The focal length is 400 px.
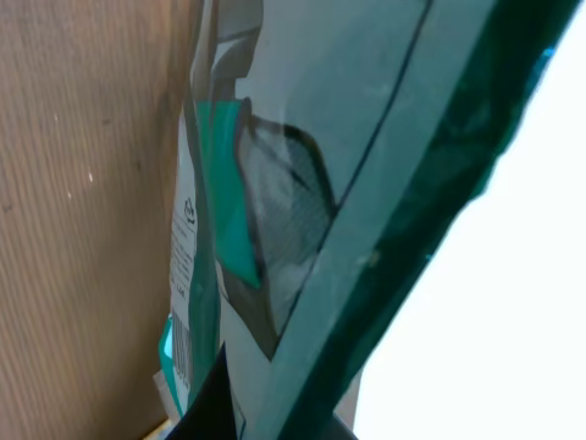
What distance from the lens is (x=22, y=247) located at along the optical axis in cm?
23.6

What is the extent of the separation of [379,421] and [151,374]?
468 mm

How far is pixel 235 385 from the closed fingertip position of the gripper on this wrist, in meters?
0.03

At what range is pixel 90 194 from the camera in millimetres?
259

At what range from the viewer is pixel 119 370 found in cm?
32.6

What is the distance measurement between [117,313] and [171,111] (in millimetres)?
165

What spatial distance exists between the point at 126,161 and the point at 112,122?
2.9cm

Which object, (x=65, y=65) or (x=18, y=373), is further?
(x=18, y=373)

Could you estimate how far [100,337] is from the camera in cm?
30.1

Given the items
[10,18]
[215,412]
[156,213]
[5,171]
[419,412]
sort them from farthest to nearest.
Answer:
[419,412]
[156,213]
[5,171]
[10,18]
[215,412]

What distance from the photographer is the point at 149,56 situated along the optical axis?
25.9 cm

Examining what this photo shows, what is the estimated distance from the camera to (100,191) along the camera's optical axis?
26.4cm

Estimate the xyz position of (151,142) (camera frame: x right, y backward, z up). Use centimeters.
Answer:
(-10.4, -28.1, 5.7)

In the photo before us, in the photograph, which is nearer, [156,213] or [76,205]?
[76,205]

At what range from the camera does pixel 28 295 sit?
24.8 centimetres

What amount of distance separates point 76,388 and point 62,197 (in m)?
0.16

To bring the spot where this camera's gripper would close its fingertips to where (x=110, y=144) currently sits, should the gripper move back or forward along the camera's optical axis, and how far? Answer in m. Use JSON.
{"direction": "forward", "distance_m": 0.165}

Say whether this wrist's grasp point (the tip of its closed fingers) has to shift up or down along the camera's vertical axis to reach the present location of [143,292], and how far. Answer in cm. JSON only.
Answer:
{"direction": "down", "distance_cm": 2.6}

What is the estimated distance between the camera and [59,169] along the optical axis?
0.24 meters

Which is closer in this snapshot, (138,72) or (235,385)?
(235,385)

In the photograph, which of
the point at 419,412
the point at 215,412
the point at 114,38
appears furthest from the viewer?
the point at 419,412

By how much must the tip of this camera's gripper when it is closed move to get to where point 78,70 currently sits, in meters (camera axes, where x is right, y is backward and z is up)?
(-0.121, -0.135, 0.126)

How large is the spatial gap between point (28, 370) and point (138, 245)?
11.8 cm

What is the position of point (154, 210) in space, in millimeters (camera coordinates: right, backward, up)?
(-109, -301, 7)

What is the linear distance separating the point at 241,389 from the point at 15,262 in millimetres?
241

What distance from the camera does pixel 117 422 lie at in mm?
341

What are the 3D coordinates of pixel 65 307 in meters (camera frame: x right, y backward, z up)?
(-0.165, -0.271, -0.063)
